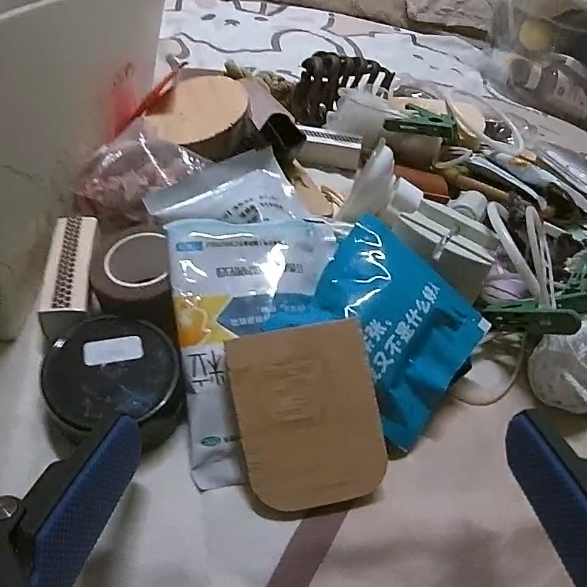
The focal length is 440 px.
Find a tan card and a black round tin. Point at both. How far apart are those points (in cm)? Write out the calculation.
Tan card: pixel (307, 417), depth: about 12.5 cm
Black round tin: pixel (109, 373), depth: about 12.6 cm
Gap across the image: about 6.4 cm
Depth gap = 12.6 - 12.5 = 0.1 cm
Straight-line distance = sqrt(gap across the image^2 + depth gap^2) = sqrt(6.4^2 + 0.1^2) = 6.4 cm
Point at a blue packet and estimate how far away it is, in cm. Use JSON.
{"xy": [395, 312], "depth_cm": 14.6}
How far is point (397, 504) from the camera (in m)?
0.127
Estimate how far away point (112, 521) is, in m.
0.105
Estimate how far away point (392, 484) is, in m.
0.132
